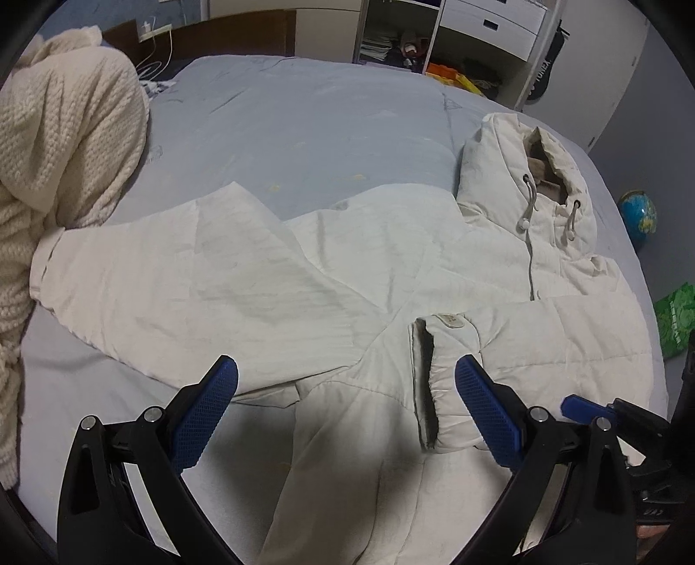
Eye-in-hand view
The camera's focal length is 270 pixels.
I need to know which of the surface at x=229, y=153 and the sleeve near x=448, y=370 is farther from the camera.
The surface at x=229, y=153

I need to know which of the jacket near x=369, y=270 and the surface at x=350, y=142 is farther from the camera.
The surface at x=350, y=142

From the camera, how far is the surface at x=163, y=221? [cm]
Approximately 23.9 cm

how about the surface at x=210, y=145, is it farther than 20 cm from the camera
Yes

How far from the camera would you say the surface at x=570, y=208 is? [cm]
Approximately 26.4 cm

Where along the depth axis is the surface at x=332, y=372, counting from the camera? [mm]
Approximately 183 mm

